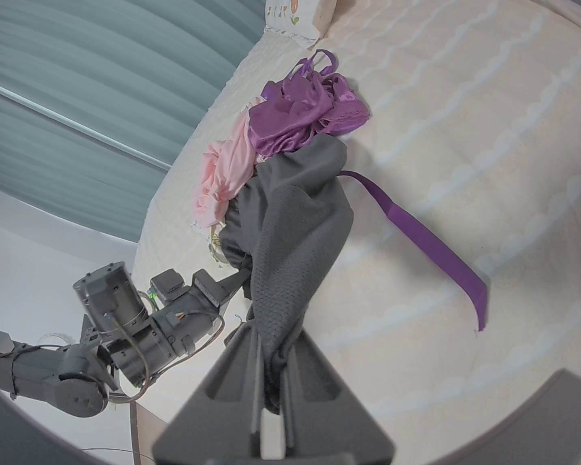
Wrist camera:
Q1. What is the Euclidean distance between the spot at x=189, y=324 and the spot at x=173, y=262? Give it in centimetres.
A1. 54.4 centimetres

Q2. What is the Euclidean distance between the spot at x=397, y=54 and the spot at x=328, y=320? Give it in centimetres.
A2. 39.0 centimetres

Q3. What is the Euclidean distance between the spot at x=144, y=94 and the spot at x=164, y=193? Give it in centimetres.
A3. 78.7 centimetres

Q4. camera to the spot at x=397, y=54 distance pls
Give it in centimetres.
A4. 24.2 centimetres

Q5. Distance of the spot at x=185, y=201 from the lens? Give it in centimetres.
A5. 75.5 centimetres

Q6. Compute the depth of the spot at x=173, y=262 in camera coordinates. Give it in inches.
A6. 25.4 inches

